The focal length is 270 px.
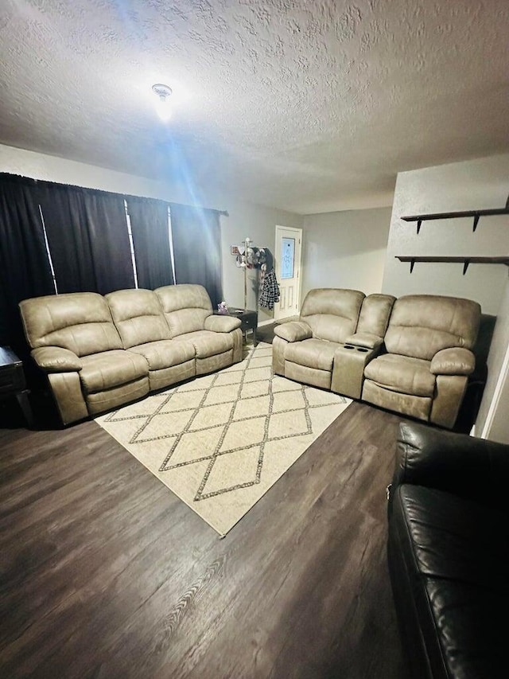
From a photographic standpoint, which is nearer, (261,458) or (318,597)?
(318,597)

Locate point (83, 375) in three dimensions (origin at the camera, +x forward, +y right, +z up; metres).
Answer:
(2.33, -1.48, -0.31)

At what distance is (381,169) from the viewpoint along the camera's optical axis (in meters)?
3.03

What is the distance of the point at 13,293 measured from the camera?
2.64m

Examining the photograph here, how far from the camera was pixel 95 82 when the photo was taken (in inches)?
60.6

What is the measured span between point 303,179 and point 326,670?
404cm

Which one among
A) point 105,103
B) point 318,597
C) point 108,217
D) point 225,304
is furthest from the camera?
point 225,304

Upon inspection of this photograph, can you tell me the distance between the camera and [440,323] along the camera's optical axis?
277 centimetres

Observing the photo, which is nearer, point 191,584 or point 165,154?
point 191,584

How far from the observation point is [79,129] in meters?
2.12

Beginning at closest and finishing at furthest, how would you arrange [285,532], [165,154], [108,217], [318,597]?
[318,597]
[285,532]
[165,154]
[108,217]

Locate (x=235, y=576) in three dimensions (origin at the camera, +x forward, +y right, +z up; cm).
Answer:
(124, -9, -109)

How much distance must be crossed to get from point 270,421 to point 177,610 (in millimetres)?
1440

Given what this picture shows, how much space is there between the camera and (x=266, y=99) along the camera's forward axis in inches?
66.7

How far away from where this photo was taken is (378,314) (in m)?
3.14

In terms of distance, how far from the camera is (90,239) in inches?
120

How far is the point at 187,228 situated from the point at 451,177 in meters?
3.29

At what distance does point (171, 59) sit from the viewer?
4.45 feet

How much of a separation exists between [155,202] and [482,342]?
13.9 feet

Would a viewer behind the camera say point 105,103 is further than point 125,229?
No

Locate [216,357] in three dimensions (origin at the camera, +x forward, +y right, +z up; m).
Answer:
(3.41, -0.48, -0.23)

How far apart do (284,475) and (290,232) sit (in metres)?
5.38

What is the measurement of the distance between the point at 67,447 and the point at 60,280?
1841mm
